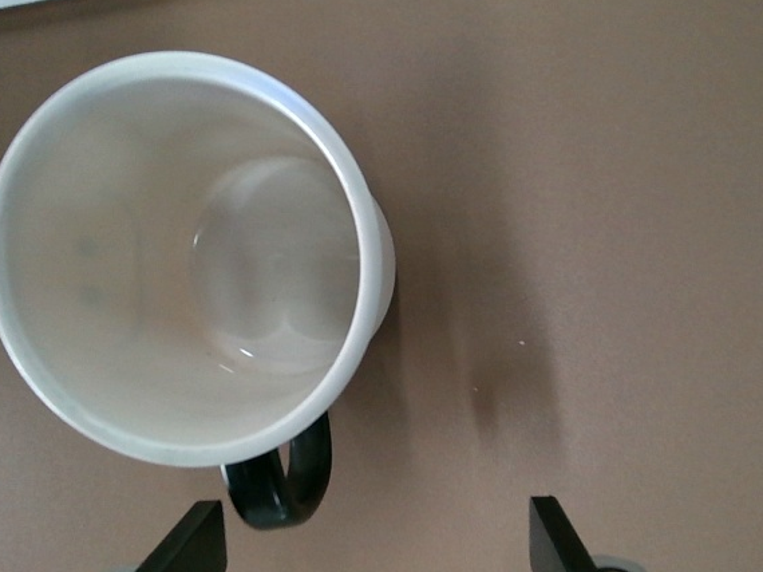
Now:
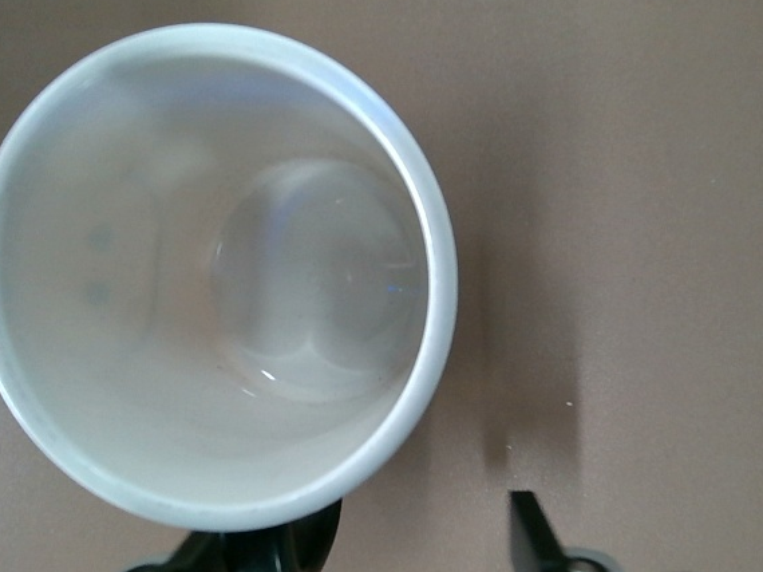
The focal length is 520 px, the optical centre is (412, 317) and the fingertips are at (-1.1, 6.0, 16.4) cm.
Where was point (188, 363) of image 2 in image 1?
[178, 349]
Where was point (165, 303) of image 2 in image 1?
[151, 300]
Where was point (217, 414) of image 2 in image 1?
[209, 386]
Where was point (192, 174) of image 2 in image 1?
[158, 186]
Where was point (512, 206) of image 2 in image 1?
[450, 179]
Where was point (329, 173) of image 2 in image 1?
[283, 169]
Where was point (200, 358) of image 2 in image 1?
[188, 344]
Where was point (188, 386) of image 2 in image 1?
[180, 366]
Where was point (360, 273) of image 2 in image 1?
[323, 256]
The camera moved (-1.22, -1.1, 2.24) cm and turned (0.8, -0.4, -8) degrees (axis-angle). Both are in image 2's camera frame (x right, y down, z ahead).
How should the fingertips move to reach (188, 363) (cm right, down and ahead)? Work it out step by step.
Same point in image 1: (178, 349)
Lens distortion: small
Without the rotation = (178, 349) rotated by (-0.8, 0.4, 8) degrees = (180, 324)
Disparity in y = 324 - 363 = -39 px
Pixels from centre = 324 - 317 = 7 px
Depth = (focal length * move down - pixels from centre * move ahead) / disparity = (520 * (-1.1) - 7 * 2.24) / (-39) = (-572 - 15.68) / (-39) = -587.68 / (-39) = 15.1 cm
Right of the camera = (x - centre x) * depth / focal length = (188 - 412) * 15.1 / 520 = -6.5 cm
Down from the camera = (y - centre y) * depth / focal length = (363 - 317) * 15.1 / 520 = 1.3 cm
From the fingertips = (right, down, depth) - fingertips = (-6.5, 1.3, 15.1) - (-1.1, 6.0, 16.4) = (-5.4, -4.7, -1.3) cm
Is that point where the fingertips would close? no
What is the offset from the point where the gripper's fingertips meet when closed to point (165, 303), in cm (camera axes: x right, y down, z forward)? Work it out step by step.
Same point in image 1: (151, 300)
Lens distortion: small
Without the rotation = (151, 300) rotated by (-0.8, 0.4, 8) degrees = (160, 272)
Disparity in y = 272 - 303 = -31 px
Pixels from centre = 272 - 317 = -45 px
Depth = (focal length * move down - pixels from centre * move ahead) / disparity = (520 * (-1.1) - (-45) * 2.24) / (-31) = (-572 - (-100.8)) / (-31) = -471.2 / (-31) = 15.2 cm
Right of the camera = (x - centre x) * depth / focal length = (165 - 412) * 15.2 / 520 = -7.2 cm
Down from the camera = (y - centre y) * depth / focal length = (303 - 317) * 15.2 / 520 = -0.4 cm
From the fingertips = (right, down, depth) - fingertips = (-7.2, -0.4, 15.2) - (-1.1, 6.0, 16.4) = (-6.1, -6.4, -1.2) cm
Is that point where the fingertips would close? no
